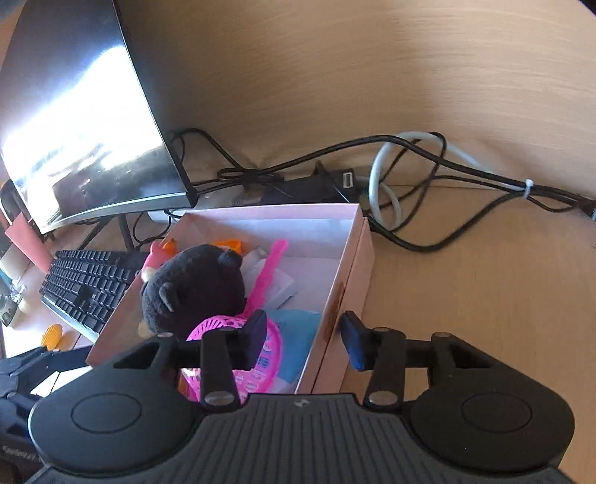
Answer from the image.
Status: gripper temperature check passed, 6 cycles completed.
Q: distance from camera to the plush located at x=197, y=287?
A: Maybe 191 mm.
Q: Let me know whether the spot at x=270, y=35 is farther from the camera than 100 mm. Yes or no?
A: yes
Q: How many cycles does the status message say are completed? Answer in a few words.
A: 6 cycles
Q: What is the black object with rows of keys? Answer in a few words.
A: A computer keyboard
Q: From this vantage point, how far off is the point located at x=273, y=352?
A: It's about 152 mm away.
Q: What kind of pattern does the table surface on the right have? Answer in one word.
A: Woodgrain
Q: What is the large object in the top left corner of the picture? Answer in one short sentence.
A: It is a computer monitor.
